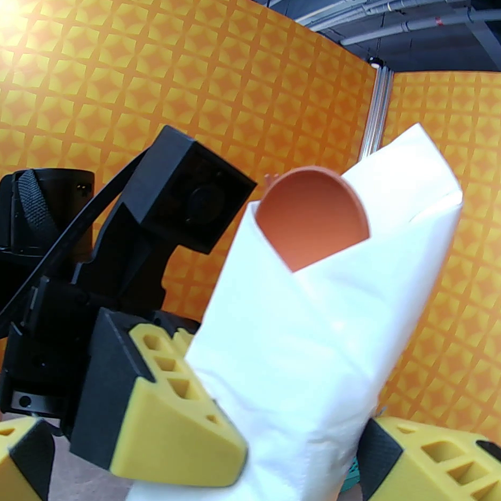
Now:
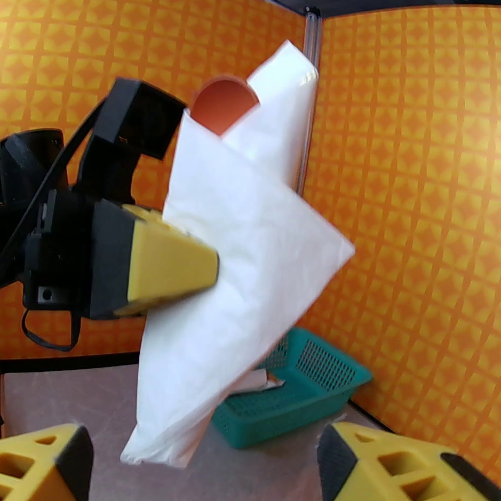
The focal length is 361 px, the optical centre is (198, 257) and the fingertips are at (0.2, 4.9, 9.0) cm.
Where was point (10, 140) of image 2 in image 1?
[26, 176]
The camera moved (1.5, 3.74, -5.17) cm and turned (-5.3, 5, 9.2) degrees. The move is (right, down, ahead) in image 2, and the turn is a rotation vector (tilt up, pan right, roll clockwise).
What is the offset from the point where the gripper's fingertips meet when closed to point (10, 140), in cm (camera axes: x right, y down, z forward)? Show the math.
Same point in image 1: (26, 176)
Lens distortion: too large to triangulate
Depth by eye: about 23.7 cm
Right of the camera: about -14.6 cm
Down from the camera: about -9.2 cm
From the fingertips = (right, down, depth) - fingertips = (-14.6, -9.2, 23.7) - (0.2, 4.9, 9.0) = (-14.8, -14.1, 14.7) cm
Is that point where the fingertips would close? no
